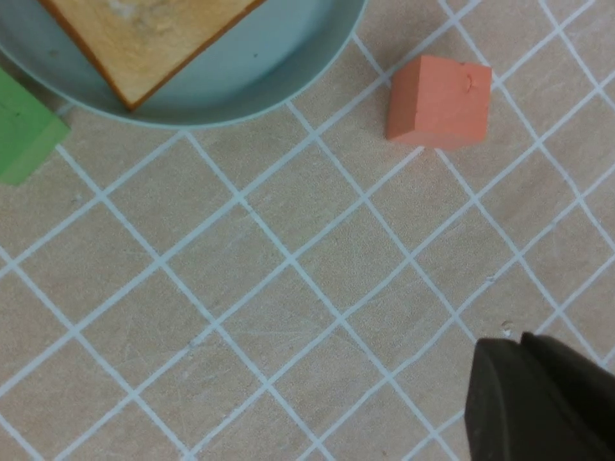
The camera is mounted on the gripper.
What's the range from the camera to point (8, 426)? approx. 25.5 centimeters
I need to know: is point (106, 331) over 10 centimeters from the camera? yes
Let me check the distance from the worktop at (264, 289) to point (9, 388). approx. 12.2 centimeters
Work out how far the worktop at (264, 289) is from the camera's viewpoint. approx. 28.2 centimeters
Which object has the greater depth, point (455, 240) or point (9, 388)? point (455, 240)
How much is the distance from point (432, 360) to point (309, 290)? approx. 7.6 centimeters
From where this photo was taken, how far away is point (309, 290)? approx. 28.7 centimeters
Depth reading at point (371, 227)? approx. 29.5 centimeters
